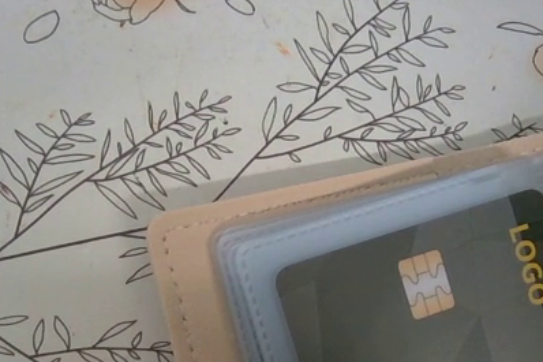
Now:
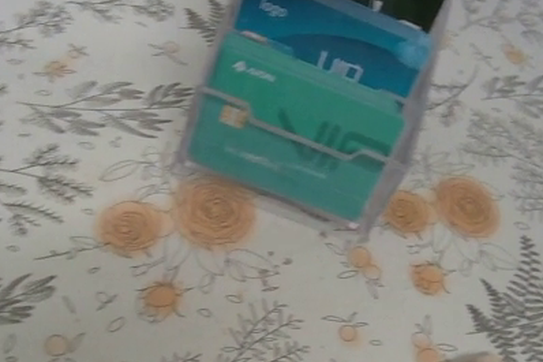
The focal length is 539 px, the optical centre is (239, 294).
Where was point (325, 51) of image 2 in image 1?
out of view
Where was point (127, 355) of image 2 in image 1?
[69, 97]
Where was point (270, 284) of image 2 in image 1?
out of view
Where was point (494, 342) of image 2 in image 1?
out of view
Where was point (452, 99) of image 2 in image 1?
out of view
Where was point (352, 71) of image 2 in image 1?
out of view
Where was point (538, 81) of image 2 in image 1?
out of view
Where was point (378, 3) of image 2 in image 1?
out of view
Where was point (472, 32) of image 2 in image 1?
out of view
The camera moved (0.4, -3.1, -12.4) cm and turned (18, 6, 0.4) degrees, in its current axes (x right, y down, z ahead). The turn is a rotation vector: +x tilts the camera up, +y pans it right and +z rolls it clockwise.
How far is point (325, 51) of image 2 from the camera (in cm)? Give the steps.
Same point in image 1: out of view, so can't triangulate
Depth by eye ≈ 25.2 cm
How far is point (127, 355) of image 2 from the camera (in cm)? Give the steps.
Same point in image 1: (69, 97)
Lens distortion: small
Without the rotation = (69, 97) rotated by (-18, -6, -0.4) degrees = (16, 272)
Disparity in x = 16 − 127 = -111 px
Pixels from centre = 16 − 239 = -223 px
Depth = (focal length × move right − pixels from centre × move ahead) / disparity = (539 × 0.4 − (-223) × (-12.4)) / (-111) = (215.6 − 2765.2) / (-111) = -2549.6 / (-111) = 23.0 cm
